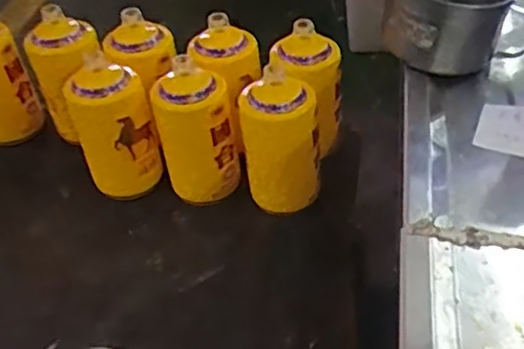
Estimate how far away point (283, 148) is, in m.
0.714
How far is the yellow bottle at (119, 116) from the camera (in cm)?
79.7
